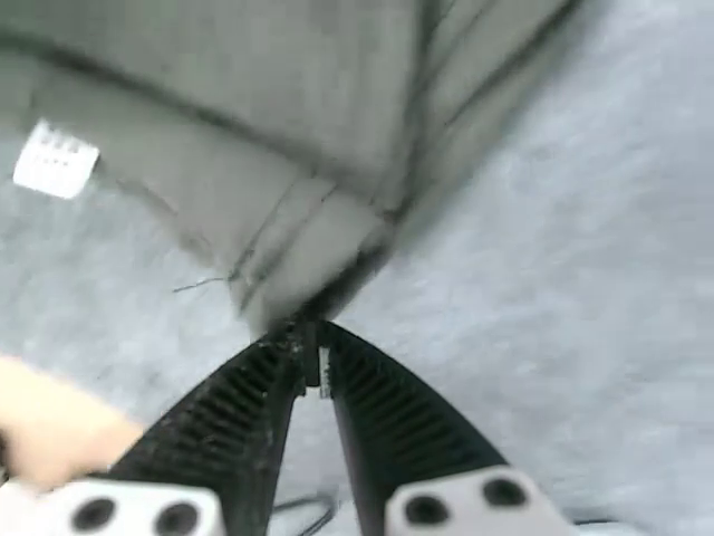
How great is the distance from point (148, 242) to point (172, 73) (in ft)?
0.196

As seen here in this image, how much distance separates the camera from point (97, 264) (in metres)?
0.180

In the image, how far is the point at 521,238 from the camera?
0.580ft

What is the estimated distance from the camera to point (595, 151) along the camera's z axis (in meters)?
0.164

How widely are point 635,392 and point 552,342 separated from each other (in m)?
0.046

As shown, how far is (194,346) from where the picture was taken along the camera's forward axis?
7.62 inches

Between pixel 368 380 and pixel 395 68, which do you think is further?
pixel 395 68

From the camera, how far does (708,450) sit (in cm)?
22.1

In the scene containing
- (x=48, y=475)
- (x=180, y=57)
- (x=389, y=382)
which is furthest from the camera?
(x=48, y=475)

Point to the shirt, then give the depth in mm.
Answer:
[301, 179], 152 mm

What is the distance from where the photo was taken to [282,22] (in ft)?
0.477

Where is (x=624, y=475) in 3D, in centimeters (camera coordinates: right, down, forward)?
(12.1, 9.5, 22.4)

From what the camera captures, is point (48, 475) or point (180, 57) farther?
point (48, 475)

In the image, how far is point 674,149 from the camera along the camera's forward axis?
6.45 inches

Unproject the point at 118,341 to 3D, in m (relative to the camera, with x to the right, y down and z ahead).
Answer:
(-0.088, 0.031, 0.193)

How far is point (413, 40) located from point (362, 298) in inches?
3.44

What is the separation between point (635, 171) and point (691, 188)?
0.021 metres

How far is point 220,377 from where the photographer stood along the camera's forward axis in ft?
0.345
